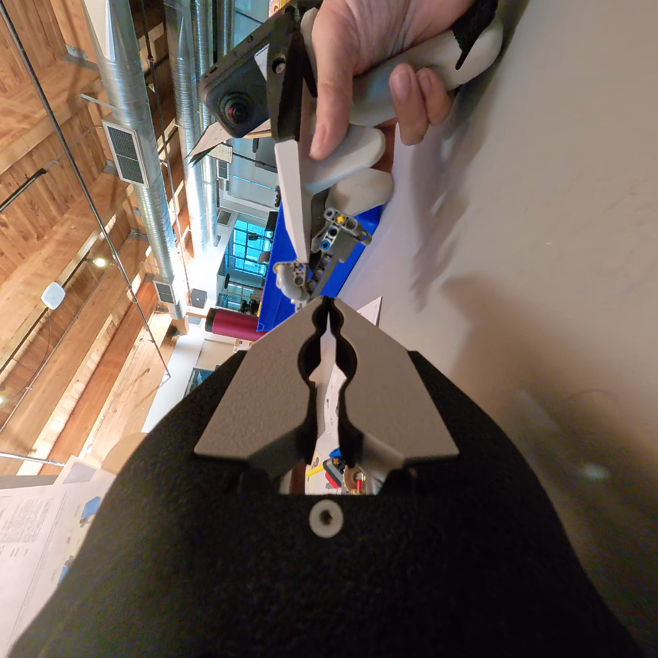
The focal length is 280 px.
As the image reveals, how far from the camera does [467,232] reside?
150 millimetres

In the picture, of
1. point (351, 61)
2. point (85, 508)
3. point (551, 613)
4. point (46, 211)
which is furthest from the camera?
point (46, 211)

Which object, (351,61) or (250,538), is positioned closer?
(250,538)

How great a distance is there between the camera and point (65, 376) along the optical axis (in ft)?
12.356

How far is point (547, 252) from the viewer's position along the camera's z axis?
4.05 inches

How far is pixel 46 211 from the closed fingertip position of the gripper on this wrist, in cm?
470.3

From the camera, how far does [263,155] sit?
4986mm

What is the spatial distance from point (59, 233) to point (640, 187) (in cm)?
481.9

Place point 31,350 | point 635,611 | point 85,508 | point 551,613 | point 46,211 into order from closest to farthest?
point 551,613
point 635,611
point 85,508
point 46,211
point 31,350

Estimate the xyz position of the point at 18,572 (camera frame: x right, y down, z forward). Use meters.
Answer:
(-0.436, 0.343, 0.388)

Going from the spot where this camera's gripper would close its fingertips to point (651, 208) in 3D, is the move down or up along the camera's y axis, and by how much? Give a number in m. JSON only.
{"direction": "up", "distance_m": 0.019}

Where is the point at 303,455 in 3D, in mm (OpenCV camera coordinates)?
(-7, 34, 73)

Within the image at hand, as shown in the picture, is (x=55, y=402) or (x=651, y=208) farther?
(x=55, y=402)

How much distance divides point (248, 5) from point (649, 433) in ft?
25.295

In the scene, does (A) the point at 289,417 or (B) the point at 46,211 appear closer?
(A) the point at 289,417

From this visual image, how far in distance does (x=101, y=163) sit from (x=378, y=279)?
543.4 cm

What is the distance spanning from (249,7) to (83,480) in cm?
756.7

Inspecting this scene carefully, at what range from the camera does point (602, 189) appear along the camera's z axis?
0.292 feet

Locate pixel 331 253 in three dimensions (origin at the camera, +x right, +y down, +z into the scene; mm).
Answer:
(2, -45, 162)

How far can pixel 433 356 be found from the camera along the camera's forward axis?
6.11 inches

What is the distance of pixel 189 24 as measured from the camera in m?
4.132

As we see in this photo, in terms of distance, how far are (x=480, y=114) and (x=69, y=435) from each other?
20.036 ft

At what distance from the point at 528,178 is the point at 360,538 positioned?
14.7 centimetres

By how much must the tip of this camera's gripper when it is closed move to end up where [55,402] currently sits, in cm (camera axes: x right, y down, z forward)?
(-355.8, 96.7, 344.1)

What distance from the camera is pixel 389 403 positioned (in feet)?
0.255

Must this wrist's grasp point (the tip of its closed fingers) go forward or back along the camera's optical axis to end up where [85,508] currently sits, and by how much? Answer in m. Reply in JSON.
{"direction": "forward", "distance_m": 0.259}

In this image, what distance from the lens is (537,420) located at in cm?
9.3
